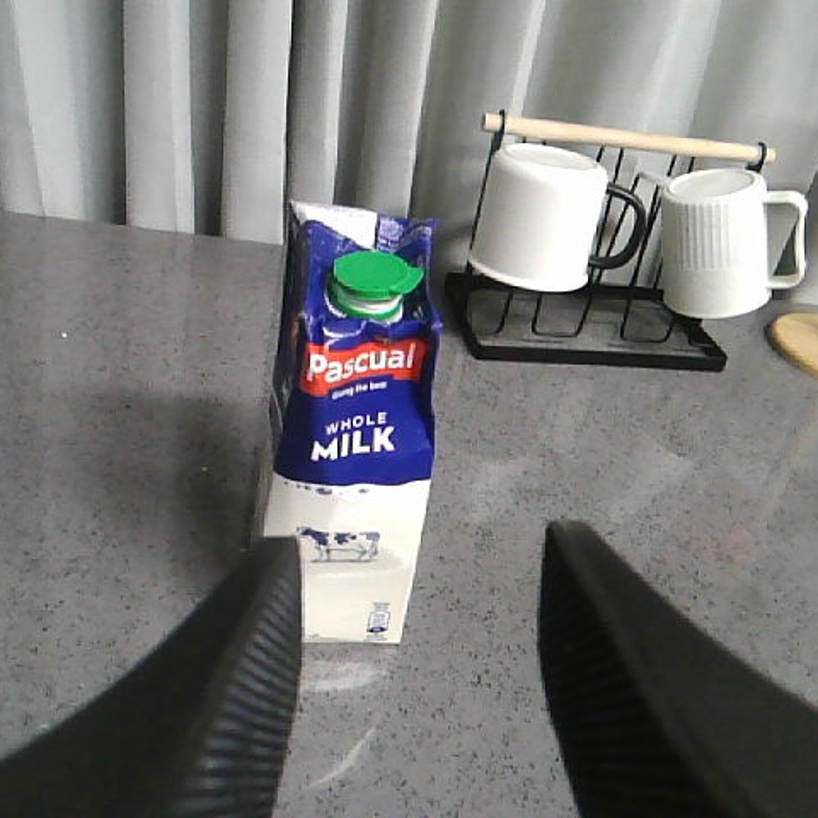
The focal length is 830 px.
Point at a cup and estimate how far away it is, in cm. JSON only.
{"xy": [544, 191], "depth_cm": 58.5}
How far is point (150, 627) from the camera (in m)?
0.396
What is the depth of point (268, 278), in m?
0.722
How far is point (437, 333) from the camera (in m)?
0.324
